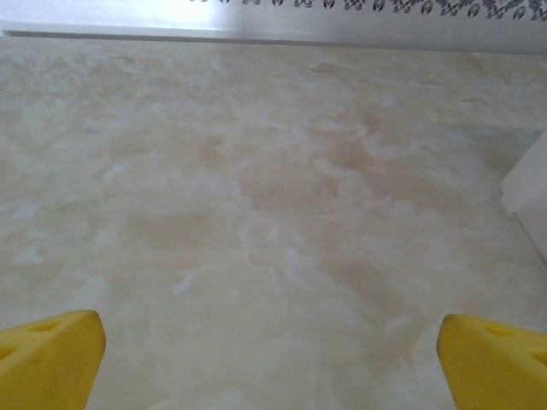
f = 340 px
Operator: Has the spot at (218, 387) got more than 0.087 meters of space between it and the camera? Reply YES or NO.
Robot: YES
Operator: Has the spot at (525, 84) got more than 0.5 meters of space between it and the camera? Reply YES or NO.
Robot: NO
Operator: Has the spot at (234, 364) got more than 0.2 meters of space between it and the camera? Reply YES or NO.
Robot: NO
Operator: Has the spot at (278, 279) got more than 0.3 meters of space between it and the camera? Reply YES or NO.
Robot: NO
Operator: Has the spot at (466, 210) got more than 0.5 meters of space between it and the camera? Reply YES or NO.
Robot: NO
Operator: Has the spot at (142, 220) got more than 0.3 meters of space between it and the camera? Reply YES or NO.
Robot: NO
Operator: Tell me how far into the scene the spot at (529, 106) sits, measured from the camera. I need it in meters. A rough figure will do. Just the number.
Robot: 0.34
Operator: How far off is the spot at (466, 210) from the spot at (525, 84)? I need it in meters. A rough figure will do. Just the number.
Robot: 0.25
